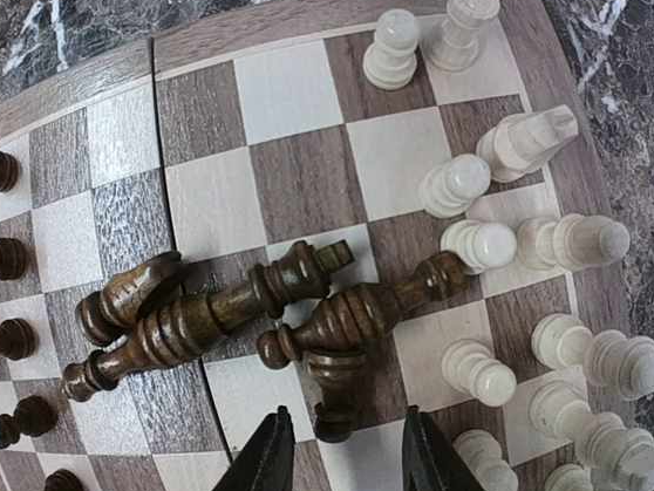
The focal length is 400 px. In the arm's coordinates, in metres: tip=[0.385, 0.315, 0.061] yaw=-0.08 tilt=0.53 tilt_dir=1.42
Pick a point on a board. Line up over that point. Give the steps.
Board: at (297, 185)
Going straight down, the gripper lands at: (347, 420)
Offset right in the image ~ -0.014 m
Offset up in the image ~ 0.066 m
Image right, in the arm's axes = (cos(yaw), sin(yaw)) = (cos(-0.08), sin(-0.08)) = (0.997, -0.080)
Image up, in the arm's axes = (-sin(yaw), cos(yaw)) = (0.080, 0.997)
Move = offset right * image right + offset up * image up = -0.014 * (0.997, -0.080) + 0.066 * (0.080, 0.997) = (-0.009, 0.067) m
Goal = tip + move = (0.385, 0.315) + (-0.009, 0.067) = (0.376, 0.382) m
Length of the move = sqrt((-0.009)**2 + 0.067**2) = 0.068 m
Lined up before the move (within 0.02 m)? 0.068 >= 0.02, so no
